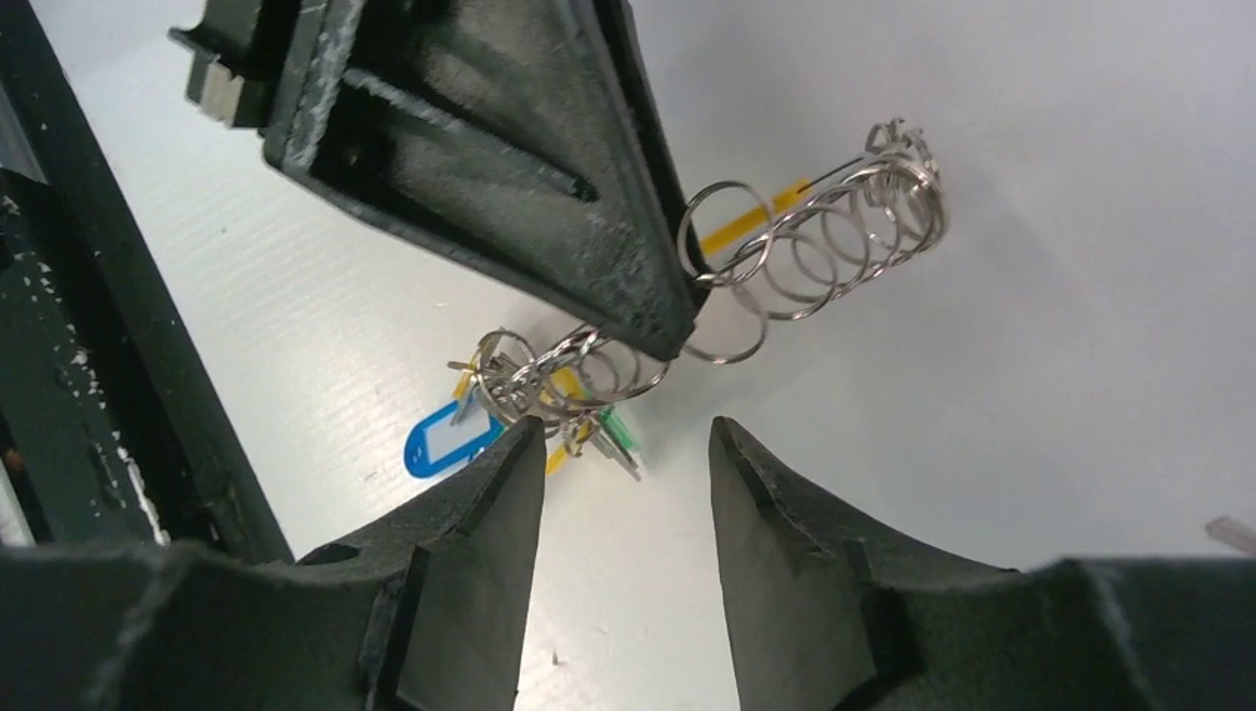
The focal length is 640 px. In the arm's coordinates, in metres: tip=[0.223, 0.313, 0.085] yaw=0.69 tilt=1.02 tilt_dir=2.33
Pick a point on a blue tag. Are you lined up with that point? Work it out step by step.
Blue tag: at (430, 440)
Going straight down, the gripper lands at: (652, 431)
Gap right in the picture ≈ -0.084 m
Gap up in the picture ≈ -0.003 m
Picture right, in the arm's axes = (cos(yaw), sin(yaw)) = (cos(0.69), sin(0.69)) = (0.771, 0.637)
Picture up, in the arm's axes = (-sin(yaw), cos(yaw)) = (-0.637, 0.771)
Move = gap right · picture right + gap up · picture up = -0.084 · (0.771, 0.637) + (-0.003) · (-0.637, 0.771) = (-0.063, -0.056) m
Target = tip + move = (0.223, 0.313) + (-0.063, -0.056) = (0.160, 0.257) m
Length of the move = √((-0.063)² + (-0.056)²) = 0.084 m
Lined up (within 0.02 m)? 0.084 ≥ 0.02, so no
